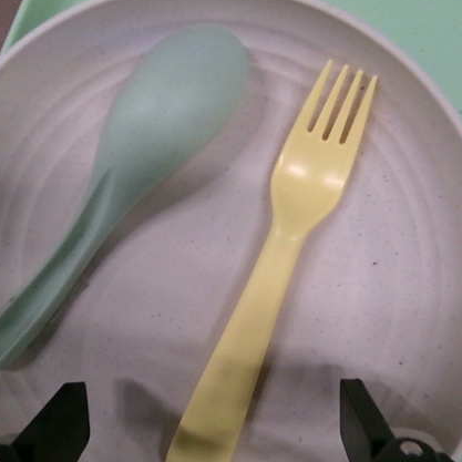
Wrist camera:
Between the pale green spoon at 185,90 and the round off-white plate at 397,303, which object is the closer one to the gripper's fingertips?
The round off-white plate.
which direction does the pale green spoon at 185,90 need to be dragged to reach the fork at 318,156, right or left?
Right.
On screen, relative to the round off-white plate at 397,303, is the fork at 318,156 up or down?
Up.
